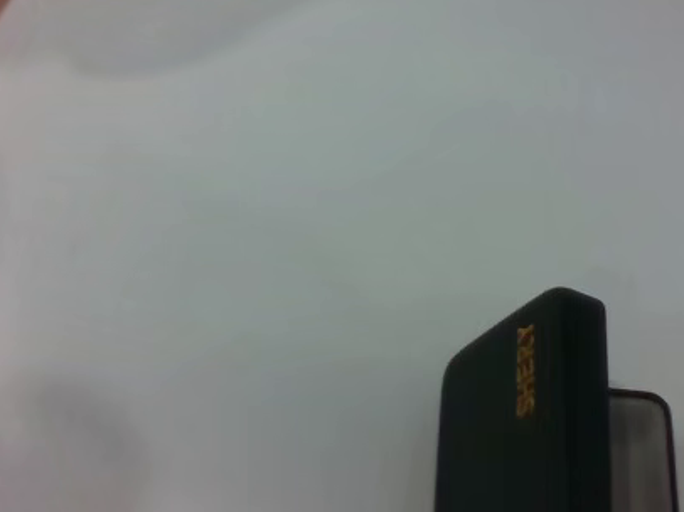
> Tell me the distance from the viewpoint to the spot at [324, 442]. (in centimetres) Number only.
35.8
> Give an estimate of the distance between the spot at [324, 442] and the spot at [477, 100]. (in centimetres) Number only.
18.1
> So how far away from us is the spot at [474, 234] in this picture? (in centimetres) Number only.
41.5
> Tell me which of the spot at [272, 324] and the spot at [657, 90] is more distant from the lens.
spot at [657, 90]
